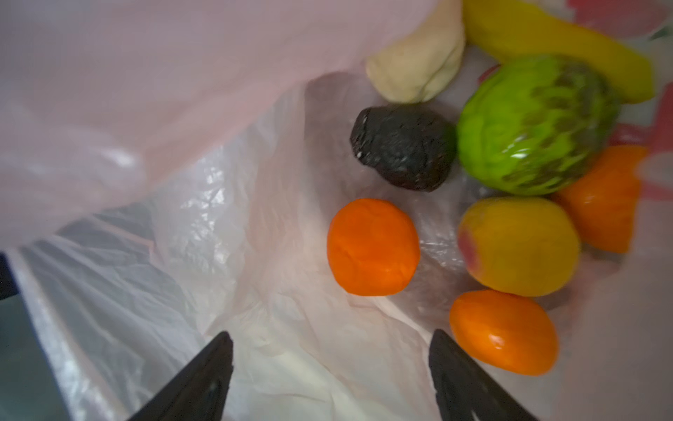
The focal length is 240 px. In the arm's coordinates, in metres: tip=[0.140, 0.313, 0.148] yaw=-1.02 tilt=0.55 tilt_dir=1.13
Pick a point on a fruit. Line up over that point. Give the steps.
Fruit: at (372, 247)
Spot straight below the gripper: (366, 285)
Offset right in the image ≈ 0.004 m
Offset up in the image ≈ 0.024 m
Image right, in the arm's axes = (cos(yaw), sin(yaw)) = (cos(-1.02), sin(-1.02)) = (0.523, -0.852)
Image up, in the arm's axes = (-sin(yaw), cos(yaw)) = (0.852, 0.523)
Move = offset right × image right + offset up × image up = 0.004 × (0.523, -0.852) + 0.024 × (0.852, 0.523) = (0.023, 0.009) m
Target = tip + move = (0.140, 0.313) + (0.023, 0.009) = (0.163, 0.322) m
Length of the move = √(0.023² + 0.009²) = 0.025 m
Lined up to begin with (within 0.02 m)? 0.025 ≥ 0.02, so no
